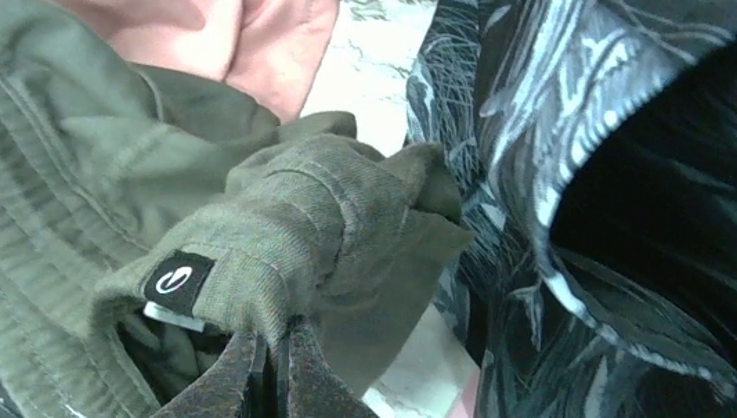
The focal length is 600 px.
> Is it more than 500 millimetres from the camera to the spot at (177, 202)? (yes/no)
No.
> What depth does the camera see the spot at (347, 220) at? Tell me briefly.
Looks like 162 millimetres.
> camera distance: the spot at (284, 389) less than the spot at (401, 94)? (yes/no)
Yes.
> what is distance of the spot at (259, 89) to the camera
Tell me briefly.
It's about 376 millimetres away.
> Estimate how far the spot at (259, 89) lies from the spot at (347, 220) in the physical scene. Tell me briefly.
approx 236 millimetres
